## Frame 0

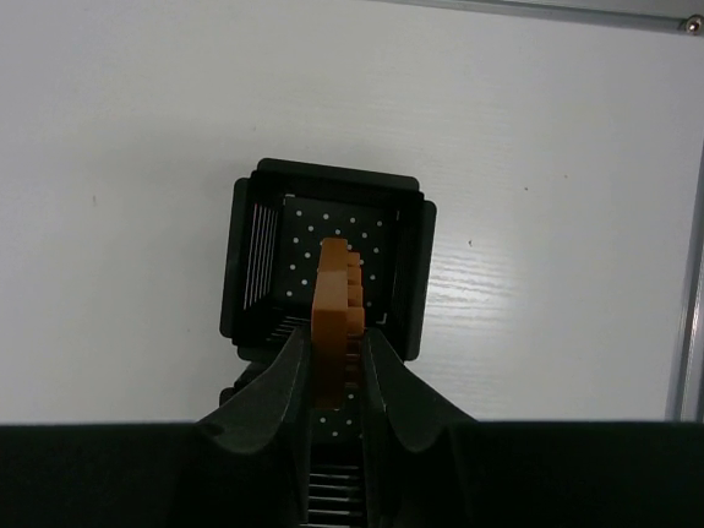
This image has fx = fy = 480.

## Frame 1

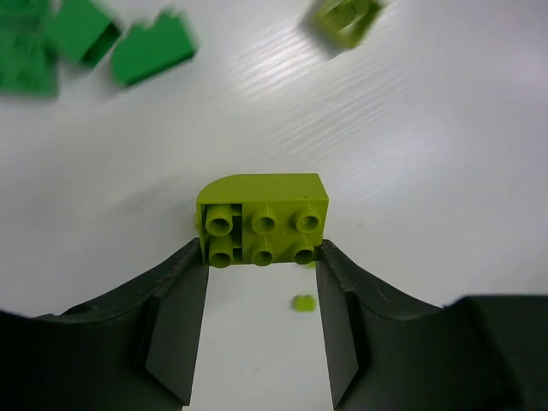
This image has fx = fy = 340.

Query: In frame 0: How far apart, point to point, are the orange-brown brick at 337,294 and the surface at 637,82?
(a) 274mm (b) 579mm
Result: (a)
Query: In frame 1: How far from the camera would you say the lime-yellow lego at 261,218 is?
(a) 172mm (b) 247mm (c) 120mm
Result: (c)
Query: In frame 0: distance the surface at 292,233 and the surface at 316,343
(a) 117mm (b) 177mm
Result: (b)
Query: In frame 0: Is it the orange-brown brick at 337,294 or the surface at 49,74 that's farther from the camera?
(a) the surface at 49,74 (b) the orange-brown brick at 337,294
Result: (a)
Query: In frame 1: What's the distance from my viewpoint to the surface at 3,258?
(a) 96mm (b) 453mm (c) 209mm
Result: (c)
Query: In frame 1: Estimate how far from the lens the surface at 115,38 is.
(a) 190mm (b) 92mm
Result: (a)
